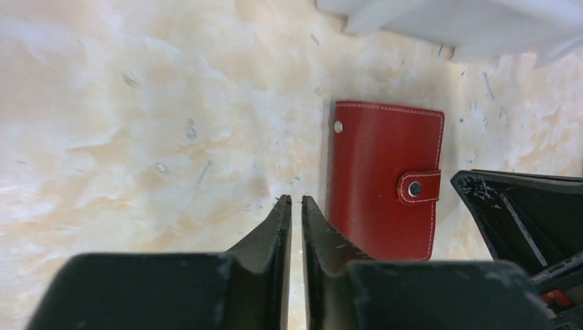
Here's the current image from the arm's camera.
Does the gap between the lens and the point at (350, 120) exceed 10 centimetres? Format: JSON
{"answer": true}
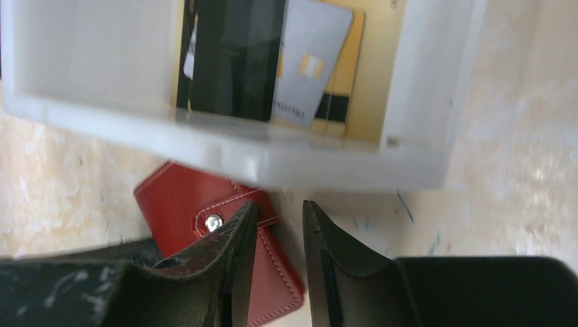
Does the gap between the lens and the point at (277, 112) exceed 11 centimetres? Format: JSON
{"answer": true}
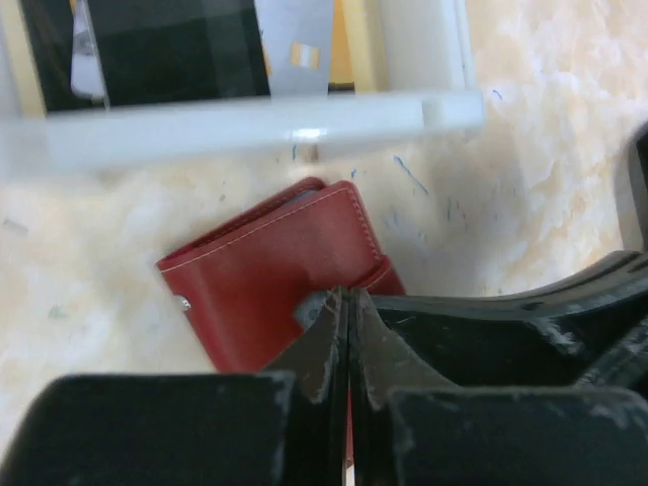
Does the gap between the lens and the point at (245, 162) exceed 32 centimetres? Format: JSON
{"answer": false}
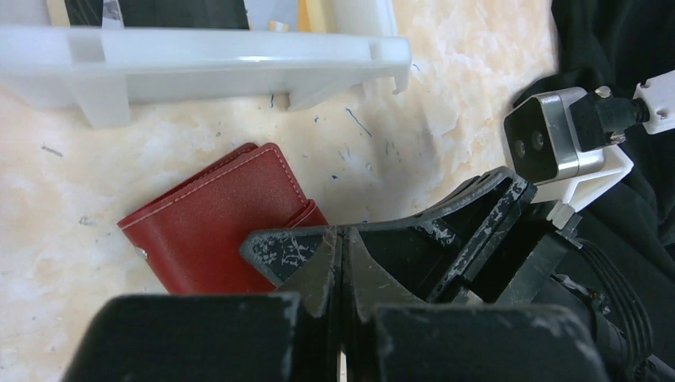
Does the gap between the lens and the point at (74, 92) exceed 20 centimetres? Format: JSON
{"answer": false}
